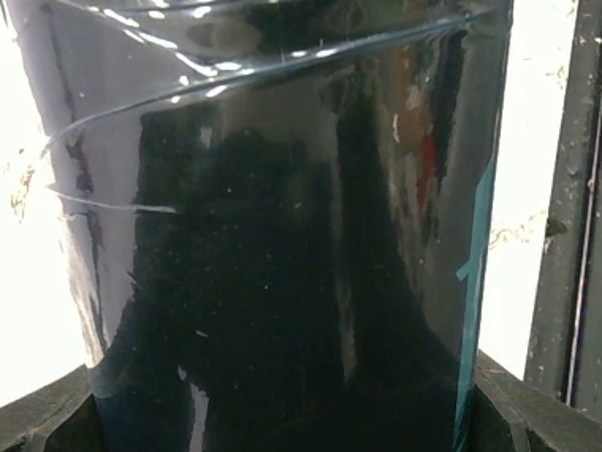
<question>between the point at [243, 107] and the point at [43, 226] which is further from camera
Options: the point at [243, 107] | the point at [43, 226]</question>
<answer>the point at [43, 226]</answer>
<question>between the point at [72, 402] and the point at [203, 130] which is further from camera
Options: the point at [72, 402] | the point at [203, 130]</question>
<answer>the point at [72, 402]</answer>
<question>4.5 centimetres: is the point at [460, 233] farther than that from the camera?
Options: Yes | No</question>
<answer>Yes</answer>
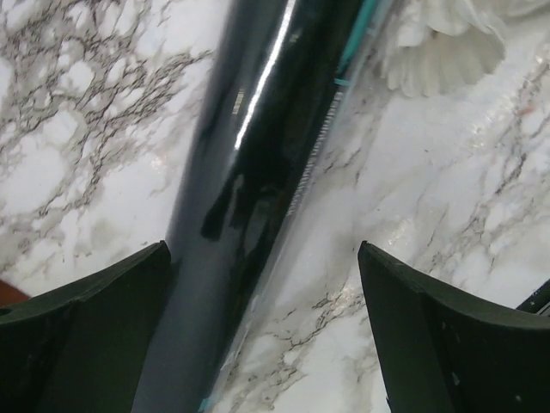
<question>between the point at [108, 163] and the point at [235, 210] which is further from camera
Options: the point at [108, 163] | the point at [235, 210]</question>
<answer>the point at [108, 163]</answer>
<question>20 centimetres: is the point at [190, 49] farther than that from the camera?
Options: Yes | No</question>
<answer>Yes</answer>
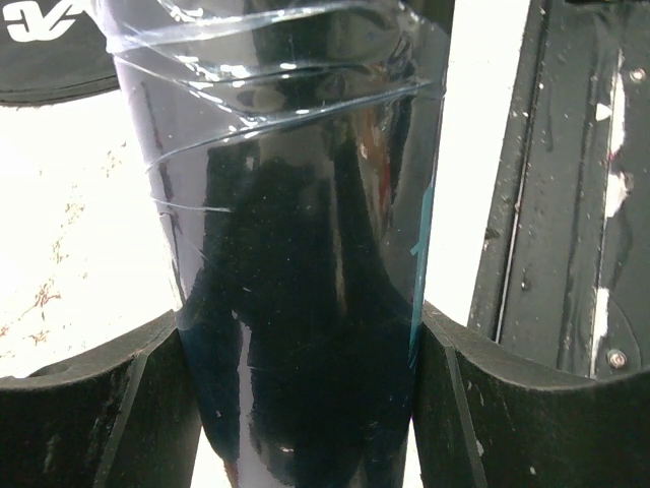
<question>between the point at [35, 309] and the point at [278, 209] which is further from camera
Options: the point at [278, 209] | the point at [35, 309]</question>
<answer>the point at [35, 309]</answer>
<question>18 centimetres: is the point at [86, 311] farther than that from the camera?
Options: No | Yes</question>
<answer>Yes</answer>
